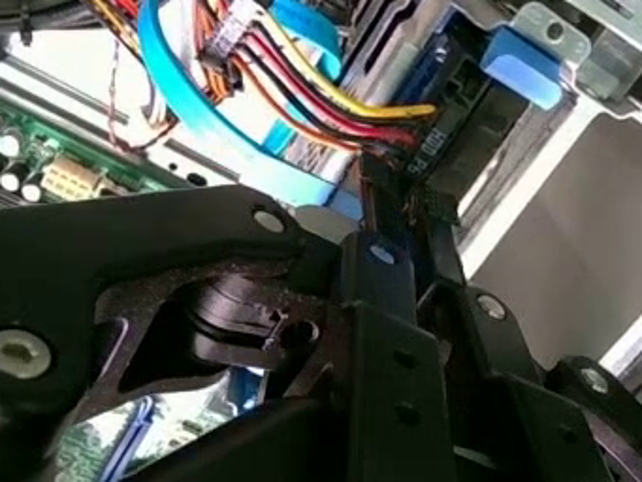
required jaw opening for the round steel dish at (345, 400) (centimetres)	No round steel dish visible.
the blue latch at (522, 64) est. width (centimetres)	1.0
